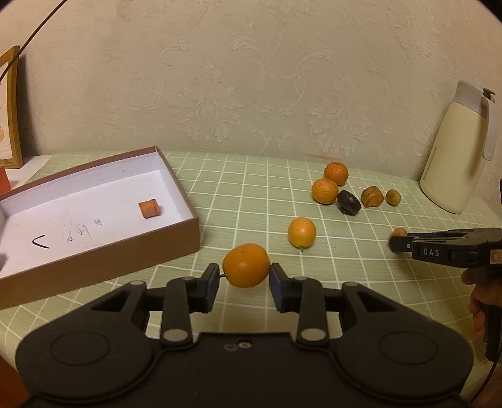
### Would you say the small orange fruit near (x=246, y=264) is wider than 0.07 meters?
Nope.

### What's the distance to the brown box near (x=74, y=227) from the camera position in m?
0.254

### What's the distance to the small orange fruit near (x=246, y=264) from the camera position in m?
0.143

